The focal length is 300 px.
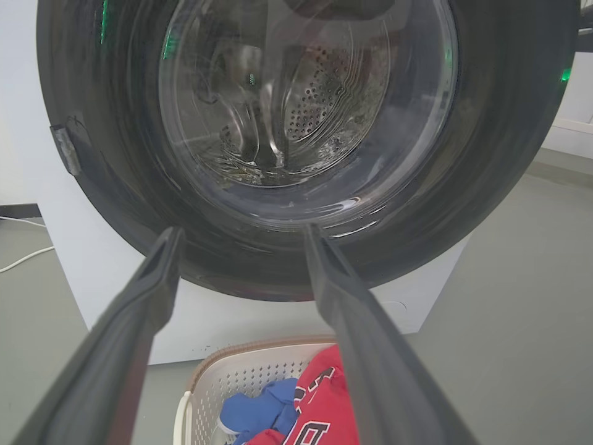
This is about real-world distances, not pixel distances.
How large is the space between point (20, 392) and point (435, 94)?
79.6 cm

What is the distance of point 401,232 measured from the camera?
411mm

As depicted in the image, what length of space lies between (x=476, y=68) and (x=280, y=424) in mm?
486

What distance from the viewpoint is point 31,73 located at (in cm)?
23.9

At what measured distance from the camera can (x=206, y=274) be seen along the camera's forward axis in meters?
0.383

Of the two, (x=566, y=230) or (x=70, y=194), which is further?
(x=566, y=230)

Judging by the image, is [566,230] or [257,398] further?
[566,230]

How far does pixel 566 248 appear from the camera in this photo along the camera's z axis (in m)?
1.020

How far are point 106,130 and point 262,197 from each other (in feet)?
0.678

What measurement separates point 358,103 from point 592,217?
4.265ft

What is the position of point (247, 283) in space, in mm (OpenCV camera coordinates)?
(-67, 81, 403)

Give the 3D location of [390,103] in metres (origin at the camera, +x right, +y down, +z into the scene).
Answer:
(0.117, -0.150, 0.394)

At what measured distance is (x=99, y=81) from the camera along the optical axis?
24.8cm

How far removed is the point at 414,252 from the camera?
413 millimetres

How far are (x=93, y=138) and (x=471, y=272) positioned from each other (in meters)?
0.934

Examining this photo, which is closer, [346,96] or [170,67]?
[170,67]

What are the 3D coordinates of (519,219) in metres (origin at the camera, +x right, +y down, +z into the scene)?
(0.770, -0.011, 1.137)

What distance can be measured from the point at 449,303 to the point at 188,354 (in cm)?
61.5

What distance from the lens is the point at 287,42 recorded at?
1.053 ft

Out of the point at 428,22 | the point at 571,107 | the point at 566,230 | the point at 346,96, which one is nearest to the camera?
the point at 428,22

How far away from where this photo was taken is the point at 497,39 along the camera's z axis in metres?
0.300

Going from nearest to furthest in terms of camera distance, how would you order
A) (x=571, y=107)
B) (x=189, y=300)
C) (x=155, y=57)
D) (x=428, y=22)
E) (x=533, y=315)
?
(x=155, y=57) → (x=428, y=22) → (x=189, y=300) → (x=533, y=315) → (x=571, y=107)

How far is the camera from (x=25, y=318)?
1.936ft
